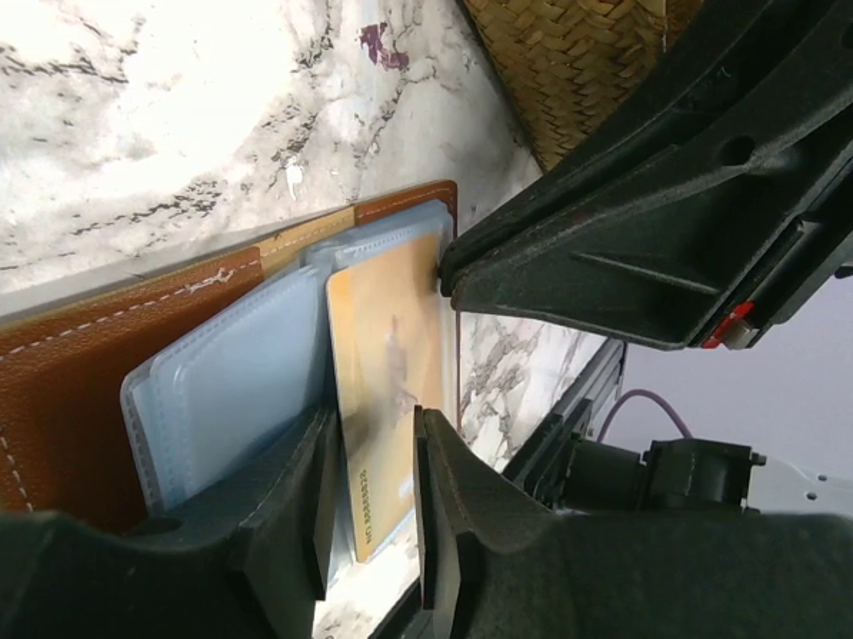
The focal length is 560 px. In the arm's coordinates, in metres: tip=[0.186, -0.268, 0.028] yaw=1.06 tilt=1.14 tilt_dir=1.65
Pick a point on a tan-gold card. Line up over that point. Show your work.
Tan-gold card: pixel (387, 318)
Where the gripper would land: (362, 417)
Offset right in the picture ≈ 0.013 m
Offset up in the picture ≈ 0.023 m
Picture right, in the arm's axes = (cos(yaw), sin(yaw)) = (cos(1.06), sin(1.06)) = (0.489, 0.872)
Picture up, in the arm's axes = (-sin(yaw), cos(yaw)) = (-0.872, 0.489)
Move = offset right × picture right + offset up × picture up = 0.013 × (0.489, 0.872) + 0.023 × (-0.872, 0.489) = (-0.014, 0.023) m
Goal = tip + move = (0.186, -0.268) + (-0.014, 0.023) = (0.172, -0.245) m
Length of the move = √((-0.014)² + 0.023²) = 0.027 m
Lined up before the move (within 0.02 m)? 0.027 ≥ 0.02, so no
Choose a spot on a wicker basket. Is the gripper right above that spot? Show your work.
Wicker basket: pixel (572, 57)
Where the gripper would land: (362, 417)
Offset right in the picture ≈ 0.096 m
Offset up in the picture ≈ 0.097 m
Picture right, in the arm's axes = (cos(yaw), sin(yaw)) = (cos(1.06), sin(1.06)) = (0.489, 0.872)
Picture up, in the arm's axes = (-sin(yaw), cos(yaw)) = (-0.872, 0.489)
Move = offset right × picture right + offset up × picture up = 0.096 × (0.489, 0.872) + 0.097 × (-0.872, 0.489) = (-0.038, 0.131) m
Goal = tip + move = (0.186, -0.268) + (-0.038, 0.131) = (0.148, -0.137) m
Length of the move = √((-0.038)² + 0.131²) = 0.136 m
Lined up (within 0.02 m)? 0.136 ≥ 0.02, so no
